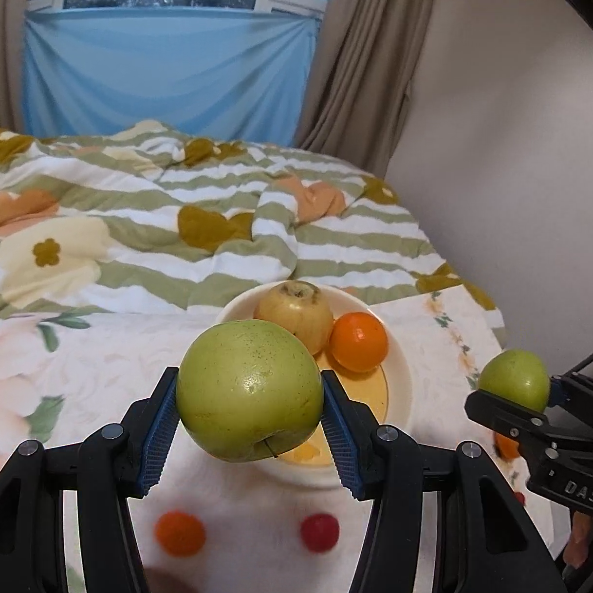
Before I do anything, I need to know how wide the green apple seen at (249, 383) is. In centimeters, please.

5.1 cm, roughly.

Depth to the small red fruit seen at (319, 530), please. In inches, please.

The small red fruit seen at (319, 530) sits about 6.4 in away.

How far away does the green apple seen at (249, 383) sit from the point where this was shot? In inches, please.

The green apple seen at (249, 383) sits about 3.6 in away.

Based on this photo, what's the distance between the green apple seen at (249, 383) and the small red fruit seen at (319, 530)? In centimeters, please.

Somewhere around 16.6 cm.

